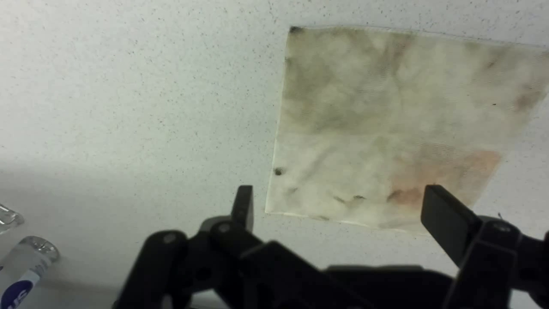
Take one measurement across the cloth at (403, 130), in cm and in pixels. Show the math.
True span: about 28.8 cm
Endpoints: (279, 115), (513, 144)
Span in the image = sqrt((513 - 279)^2 + (144 - 115)^2) = 236 px
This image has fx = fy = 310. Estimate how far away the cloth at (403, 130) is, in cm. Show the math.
Distance from the camera = focal length * true span / span in the image = 310 * 28.8 / 236 = 37.8 cm
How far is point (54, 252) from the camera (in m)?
0.639
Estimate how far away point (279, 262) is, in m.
0.090
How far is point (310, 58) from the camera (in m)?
0.355
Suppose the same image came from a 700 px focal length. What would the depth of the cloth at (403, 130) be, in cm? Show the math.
Distance from the camera = focal length * true span / span in the image = 700 * 28.8 / 236 = 85.4 cm
